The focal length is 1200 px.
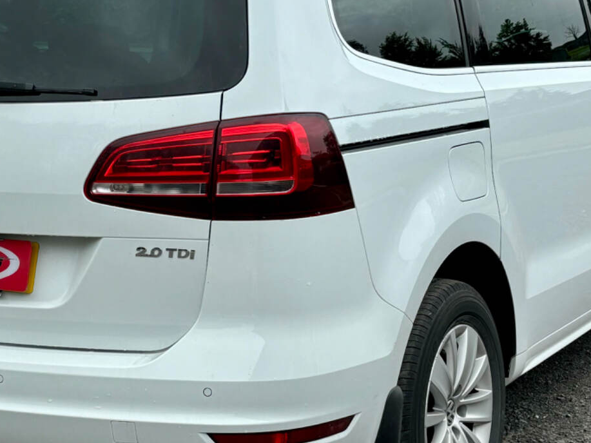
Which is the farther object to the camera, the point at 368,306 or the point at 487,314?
the point at 487,314

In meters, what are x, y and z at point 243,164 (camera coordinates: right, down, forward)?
(-0.11, -0.13, 2.66)

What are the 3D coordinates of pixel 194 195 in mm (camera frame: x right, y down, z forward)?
(-223, -59, 2665)

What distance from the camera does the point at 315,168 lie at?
271 centimetres

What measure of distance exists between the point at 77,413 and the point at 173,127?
686 millimetres

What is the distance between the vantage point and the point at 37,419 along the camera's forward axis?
9.04 feet

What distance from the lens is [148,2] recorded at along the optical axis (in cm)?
279

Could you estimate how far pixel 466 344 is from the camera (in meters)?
3.41

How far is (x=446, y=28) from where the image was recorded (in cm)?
347

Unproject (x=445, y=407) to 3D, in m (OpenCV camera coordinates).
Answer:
(0.41, 0.51, 3.36)

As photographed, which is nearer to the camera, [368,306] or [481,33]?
[368,306]

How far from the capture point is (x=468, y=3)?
363 cm

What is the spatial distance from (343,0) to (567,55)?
1.43 meters

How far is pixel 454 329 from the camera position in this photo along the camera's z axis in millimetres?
3311

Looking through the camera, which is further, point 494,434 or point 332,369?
point 494,434

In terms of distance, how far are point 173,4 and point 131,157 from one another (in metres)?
0.38

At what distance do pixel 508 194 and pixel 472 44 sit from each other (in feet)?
1.49

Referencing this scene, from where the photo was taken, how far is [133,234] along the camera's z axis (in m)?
2.69

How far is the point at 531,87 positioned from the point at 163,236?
5.14 feet

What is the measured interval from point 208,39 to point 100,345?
744 mm

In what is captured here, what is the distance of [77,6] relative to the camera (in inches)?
112
